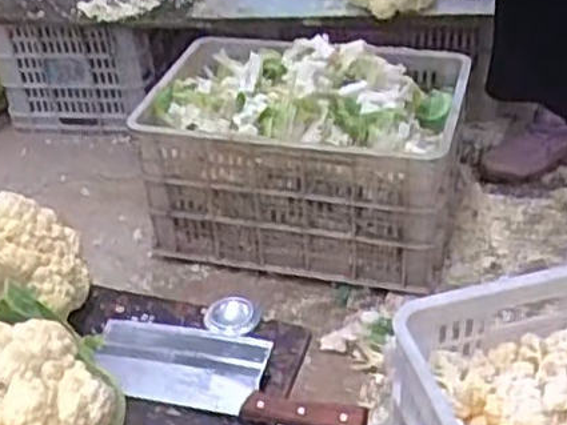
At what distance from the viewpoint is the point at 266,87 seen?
156.2 centimetres

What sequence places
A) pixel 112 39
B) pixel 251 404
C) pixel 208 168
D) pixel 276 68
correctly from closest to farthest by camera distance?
1. pixel 251 404
2. pixel 208 168
3. pixel 276 68
4. pixel 112 39

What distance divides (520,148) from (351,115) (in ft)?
1.692

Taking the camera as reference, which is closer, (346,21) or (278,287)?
(278,287)

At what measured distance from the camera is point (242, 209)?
146.3cm

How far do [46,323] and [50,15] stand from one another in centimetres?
125.2

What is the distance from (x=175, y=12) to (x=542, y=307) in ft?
3.795

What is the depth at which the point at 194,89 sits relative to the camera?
1.597m

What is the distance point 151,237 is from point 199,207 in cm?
16.6

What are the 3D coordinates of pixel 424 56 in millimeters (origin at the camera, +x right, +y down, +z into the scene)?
(274, -303, 1649)

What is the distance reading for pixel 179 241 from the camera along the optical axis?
5.098 feet

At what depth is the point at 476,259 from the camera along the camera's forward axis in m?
1.510

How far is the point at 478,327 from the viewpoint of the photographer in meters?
1.025

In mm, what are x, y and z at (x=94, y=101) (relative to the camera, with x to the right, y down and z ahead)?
(-451, -264, 2004)

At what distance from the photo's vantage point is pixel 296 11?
182.6 centimetres

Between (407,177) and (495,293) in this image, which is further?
(407,177)

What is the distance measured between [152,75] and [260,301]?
761 millimetres

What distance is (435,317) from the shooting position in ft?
3.285

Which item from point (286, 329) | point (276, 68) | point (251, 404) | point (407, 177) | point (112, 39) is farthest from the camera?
point (112, 39)

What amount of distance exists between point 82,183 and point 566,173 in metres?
1.023

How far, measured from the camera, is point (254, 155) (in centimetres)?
138.9

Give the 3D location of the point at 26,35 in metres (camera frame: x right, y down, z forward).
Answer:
(-0.584, -0.402, 1.903)

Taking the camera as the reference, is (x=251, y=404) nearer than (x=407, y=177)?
Yes
